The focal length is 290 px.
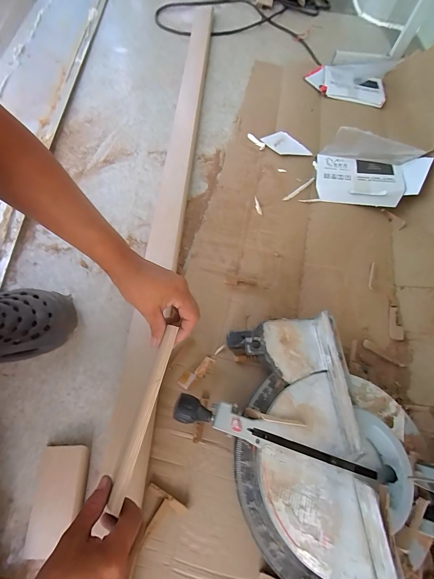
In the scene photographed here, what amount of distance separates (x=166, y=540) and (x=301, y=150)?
855mm

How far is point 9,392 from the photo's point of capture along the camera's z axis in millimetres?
486

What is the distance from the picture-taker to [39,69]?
810 mm

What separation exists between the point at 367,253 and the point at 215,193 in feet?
1.24

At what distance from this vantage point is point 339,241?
652mm

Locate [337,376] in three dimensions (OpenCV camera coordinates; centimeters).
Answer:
(18.0, 12.8, 43.6)

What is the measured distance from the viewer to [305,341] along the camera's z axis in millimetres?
483

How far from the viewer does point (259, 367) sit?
535 mm

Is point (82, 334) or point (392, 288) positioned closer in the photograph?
point (82, 334)

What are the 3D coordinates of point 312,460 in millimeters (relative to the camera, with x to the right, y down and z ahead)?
(134, 238, 415)

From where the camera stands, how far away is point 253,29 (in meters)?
1.05

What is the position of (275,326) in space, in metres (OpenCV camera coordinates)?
(0.099, 0.062, 0.491)

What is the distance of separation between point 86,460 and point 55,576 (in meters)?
0.18

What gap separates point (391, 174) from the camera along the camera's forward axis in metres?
0.68

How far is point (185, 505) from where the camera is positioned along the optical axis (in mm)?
440

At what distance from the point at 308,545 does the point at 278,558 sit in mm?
46

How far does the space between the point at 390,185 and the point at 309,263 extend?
0.919 ft

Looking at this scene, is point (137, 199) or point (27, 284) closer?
point (27, 284)

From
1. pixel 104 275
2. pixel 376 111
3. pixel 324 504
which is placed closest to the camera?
pixel 324 504

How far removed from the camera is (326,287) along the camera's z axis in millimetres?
601

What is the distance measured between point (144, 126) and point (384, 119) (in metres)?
0.73

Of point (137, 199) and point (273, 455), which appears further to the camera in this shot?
point (137, 199)

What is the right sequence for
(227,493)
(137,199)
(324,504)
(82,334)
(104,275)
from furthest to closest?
(137,199) → (104,275) → (82,334) → (227,493) → (324,504)
